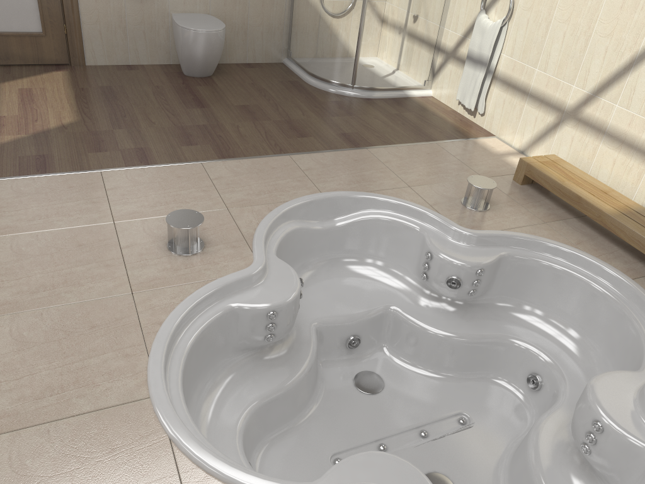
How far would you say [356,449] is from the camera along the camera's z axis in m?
2.35

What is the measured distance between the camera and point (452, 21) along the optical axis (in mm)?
4008

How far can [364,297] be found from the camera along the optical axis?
2791 mm

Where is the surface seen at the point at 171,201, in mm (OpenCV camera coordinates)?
(-701, -185, 2586)

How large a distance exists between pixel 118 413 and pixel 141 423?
0.07 m

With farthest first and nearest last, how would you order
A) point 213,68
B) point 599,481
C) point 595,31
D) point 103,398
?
point 213,68, point 595,31, point 599,481, point 103,398

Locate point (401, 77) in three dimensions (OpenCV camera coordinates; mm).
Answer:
(591, -1231, 4173)

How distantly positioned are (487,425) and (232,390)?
117 centimetres

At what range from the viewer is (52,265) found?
210 cm

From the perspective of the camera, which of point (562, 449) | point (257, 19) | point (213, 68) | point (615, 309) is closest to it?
point (562, 449)

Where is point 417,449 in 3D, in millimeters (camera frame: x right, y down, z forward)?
(403, 877, 2361)

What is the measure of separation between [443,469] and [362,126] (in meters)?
2.18

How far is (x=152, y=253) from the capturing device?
2.24 meters

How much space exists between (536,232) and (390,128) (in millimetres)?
1321

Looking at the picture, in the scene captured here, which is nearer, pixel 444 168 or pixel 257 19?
pixel 444 168

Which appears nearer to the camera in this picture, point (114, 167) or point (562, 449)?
point (562, 449)

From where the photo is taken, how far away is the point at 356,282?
289 cm

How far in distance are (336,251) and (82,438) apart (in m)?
1.65

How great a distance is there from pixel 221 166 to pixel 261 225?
640 mm

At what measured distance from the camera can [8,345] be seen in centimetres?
175

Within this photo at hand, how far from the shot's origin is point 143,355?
178cm

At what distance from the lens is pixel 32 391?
5.30 ft
